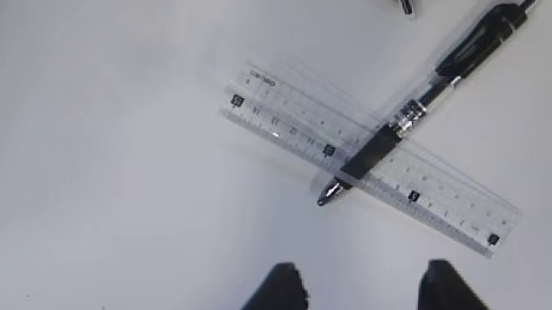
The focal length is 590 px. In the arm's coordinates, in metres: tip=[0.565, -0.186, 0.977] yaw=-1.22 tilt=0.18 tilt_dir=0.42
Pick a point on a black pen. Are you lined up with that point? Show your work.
Black pen: at (497, 25)
Where the gripper would land: (354, 118)
Error right in the picture ≈ 0.069 m
Error up in the picture ≈ 0.046 m
Picture right, in the arm's axes = (cos(yaw), sin(yaw)) = (cos(-1.22), sin(-1.22)) = (0.344, -0.939)
Picture up, in the arm's axes = (-sin(yaw), cos(yaw)) = (0.939, 0.344)
Move = error right · picture right + error up · picture up = 0.069 · (0.344, -0.939) + 0.046 · (0.939, 0.344) = (0.067, -0.049) m
New position = tip + move = (0.565, -0.186) + (0.067, -0.049) = (0.632, -0.235) m
Length of the move = √(0.067² + (-0.049)²) = 0.083 m
Lined up (within 0.02 m)? 0.083 ≥ 0.02, so no
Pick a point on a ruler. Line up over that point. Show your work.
Ruler: at (314, 123)
Where the gripper would land: (354, 118)
Error right in the picture ≈ -0.020 m
Error up in the picture ≈ -0.003 m
Picture right, in the arm's axes = (cos(yaw), sin(yaw)) = (cos(-1.22), sin(-1.22)) = (0.344, -0.939)
Picture up, in the arm's axes = (-sin(yaw), cos(yaw)) = (0.939, 0.344)
Move = error right · picture right + error up · picture up = -0.020 · (0.344, -0.939) + (-0.003) · (0.939, 0.344) = (-0.010, 0.018) m
New position = tip + move = (0.565, -0.186) + (-0.010, 0.018) = (0.555, -0.168) m
Length of the move = √((-0.010)² + 0.018²) = 0.021 m
Lined up before the move (within 0.02 m)? 0.021 ≥ 0.02, so no
